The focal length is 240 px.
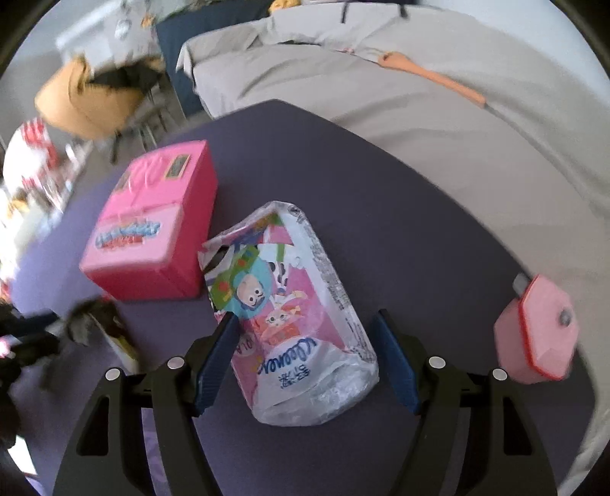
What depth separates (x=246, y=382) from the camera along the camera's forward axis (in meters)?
0.10

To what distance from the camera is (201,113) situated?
147.7cm

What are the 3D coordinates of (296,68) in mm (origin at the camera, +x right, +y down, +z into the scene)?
(-32, -605, 582)

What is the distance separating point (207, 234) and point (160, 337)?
7.8cm

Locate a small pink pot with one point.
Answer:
(538, 327)

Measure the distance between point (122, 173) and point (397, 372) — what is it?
346 millimetres

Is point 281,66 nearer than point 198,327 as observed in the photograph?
No

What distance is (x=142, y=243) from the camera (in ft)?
0.33

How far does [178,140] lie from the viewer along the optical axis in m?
0.25

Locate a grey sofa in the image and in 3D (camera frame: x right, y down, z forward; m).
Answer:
(381, 95), at (0.150, -0.319, 0.373)

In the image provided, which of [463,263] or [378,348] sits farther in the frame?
[463,263]

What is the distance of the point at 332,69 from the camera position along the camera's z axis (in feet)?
1.84

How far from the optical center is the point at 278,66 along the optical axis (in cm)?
59.4

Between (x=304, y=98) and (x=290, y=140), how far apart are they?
0.26m

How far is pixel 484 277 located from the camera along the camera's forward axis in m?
0.13

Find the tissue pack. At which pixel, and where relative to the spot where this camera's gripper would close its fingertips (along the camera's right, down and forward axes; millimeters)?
(289, 324), offset (-9, -5, -23)

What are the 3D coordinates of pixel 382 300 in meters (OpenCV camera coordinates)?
(0.045, 0.025, 0.130)

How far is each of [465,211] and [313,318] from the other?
0.531 ft

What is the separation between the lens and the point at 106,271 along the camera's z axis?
0.10m

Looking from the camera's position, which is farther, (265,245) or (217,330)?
(265,245)
